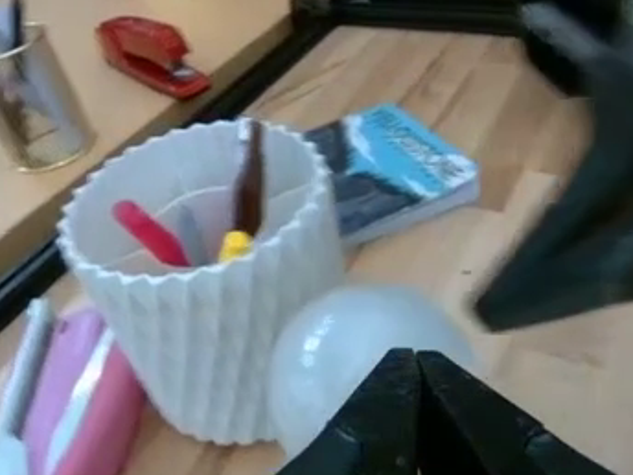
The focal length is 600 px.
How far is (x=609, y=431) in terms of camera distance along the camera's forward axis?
0.268 metres

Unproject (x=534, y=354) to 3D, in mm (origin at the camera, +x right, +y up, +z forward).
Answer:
(116, -62, 309)

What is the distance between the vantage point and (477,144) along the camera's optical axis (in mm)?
470

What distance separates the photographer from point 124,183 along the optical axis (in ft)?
0.967

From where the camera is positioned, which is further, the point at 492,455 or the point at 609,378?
the point at 609,378

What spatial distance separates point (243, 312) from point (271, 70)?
1.408 ft

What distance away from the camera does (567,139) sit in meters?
0.453

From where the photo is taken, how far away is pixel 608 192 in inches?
6.15

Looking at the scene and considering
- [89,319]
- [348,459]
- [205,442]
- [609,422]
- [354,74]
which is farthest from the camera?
[354,74]

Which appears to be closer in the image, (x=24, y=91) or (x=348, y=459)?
(x=348, y=459)

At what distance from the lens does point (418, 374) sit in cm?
9.2

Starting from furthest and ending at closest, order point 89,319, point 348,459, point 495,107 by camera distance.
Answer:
point 495,107, point 89,319, point 348,459

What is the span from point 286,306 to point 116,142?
37.8 cm

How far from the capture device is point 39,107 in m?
0.538

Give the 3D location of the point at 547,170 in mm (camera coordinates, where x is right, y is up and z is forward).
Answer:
(168, 49, 429)

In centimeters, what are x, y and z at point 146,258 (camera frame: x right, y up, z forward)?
(-7.5, -1.0, 26.9)

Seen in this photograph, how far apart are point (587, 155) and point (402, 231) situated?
246 millimetres

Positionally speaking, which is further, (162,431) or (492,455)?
(162,431)

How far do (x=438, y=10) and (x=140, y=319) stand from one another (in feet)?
1.759

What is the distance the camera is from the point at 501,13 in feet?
2.018

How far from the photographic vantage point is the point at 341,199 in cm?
42.9

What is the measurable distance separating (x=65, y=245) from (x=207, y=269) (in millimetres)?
68

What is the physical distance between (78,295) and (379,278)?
208mm
